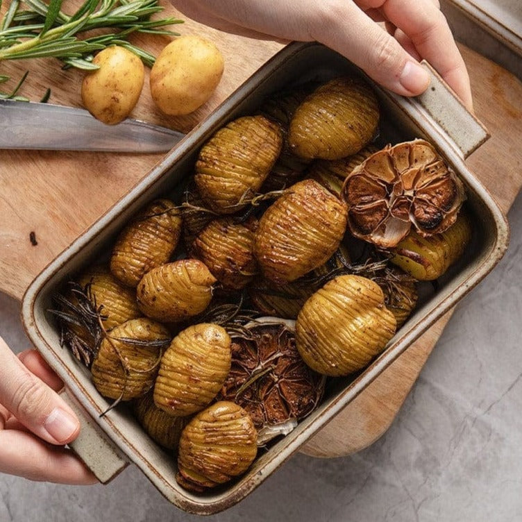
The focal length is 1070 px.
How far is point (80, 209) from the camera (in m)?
0.642
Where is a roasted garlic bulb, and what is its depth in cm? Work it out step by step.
Position in the image: (402, 194)
Endpoints: (349, 210), (456, 177)
Apparent size = sqrt((456 - 349)**2 + (210 - 177)**2) = 112 px
Physical size ~ 5.5 cm
Distance from the camera = focal length * physical size / apparent size = 1070 * 5.5 / 112 = 52.5 cm
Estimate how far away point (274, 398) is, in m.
0.540
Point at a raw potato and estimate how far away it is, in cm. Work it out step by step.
Position in the image: (185, 75)
Endpoints: (161, 110), (208, 41)
Apparent size = sqrt((208 - 161)**2 + (110 - 41)**2) = 83 px
Physical size ~ 4.8 cm
Distance from the camera = focal length * physical size / apparent size = 1070 * 4.8 / 83 = 61.9 cm
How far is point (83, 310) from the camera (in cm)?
54.3
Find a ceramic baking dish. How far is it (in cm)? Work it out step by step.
Position in the image: (168, 178)
Endpoints: (74, 445), (459, 102)
Apparent size = sqrt((459 - 74)**2 + (445 - 102)**2) = 516 px
Physical size ~ 25.6 cm
Distance from the camera = focal length * physical size / apparent size = 1070 * 25.6 / 516 = 53.1 cm
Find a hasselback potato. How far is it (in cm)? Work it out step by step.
Position in the image: (299, 232)
Endpoints: (264, 276), (329, 192)
Apparent size = sqrt((329 - 264)**2 + (276 - 192)**2) = 106 px
Physical size ~ 5.2 cm
Distance from the camera = focal length * physical size / apparent size = 1070 * 5.2 / 106 = 52.5 cm
